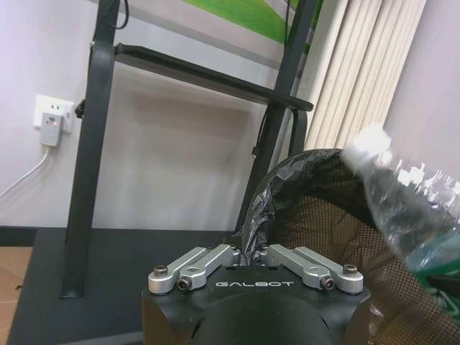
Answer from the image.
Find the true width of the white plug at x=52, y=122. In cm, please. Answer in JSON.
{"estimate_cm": 4.5}
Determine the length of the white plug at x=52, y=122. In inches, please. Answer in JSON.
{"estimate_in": 3.3}
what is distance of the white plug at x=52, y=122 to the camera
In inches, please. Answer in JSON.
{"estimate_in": 28.6}
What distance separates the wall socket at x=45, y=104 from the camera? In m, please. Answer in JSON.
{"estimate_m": 0.733}
